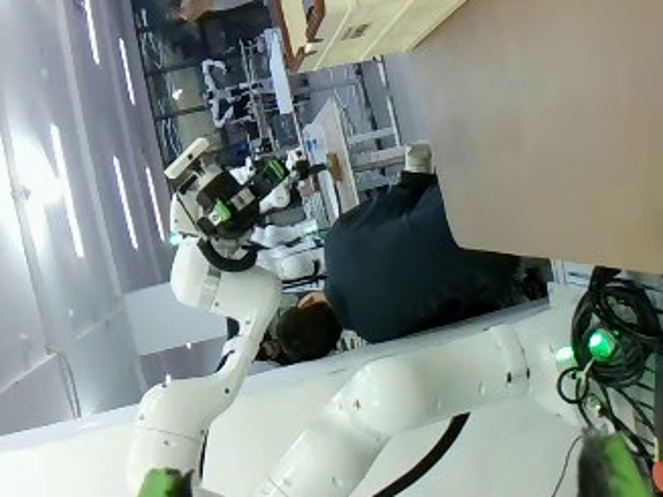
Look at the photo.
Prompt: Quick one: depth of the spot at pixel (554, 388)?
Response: Maybe 1002 mm.

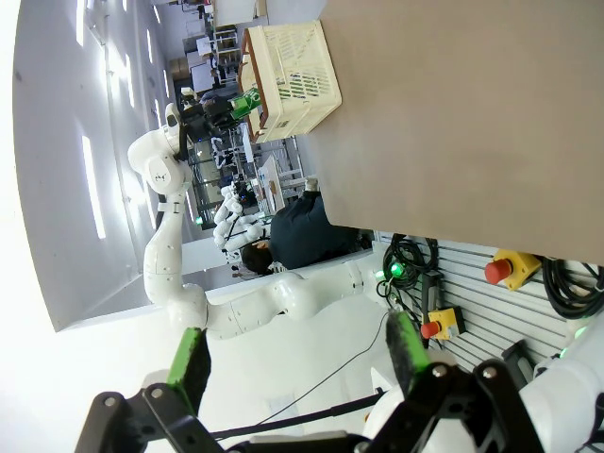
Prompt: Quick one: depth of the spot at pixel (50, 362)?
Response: Maybe 1873 mm.

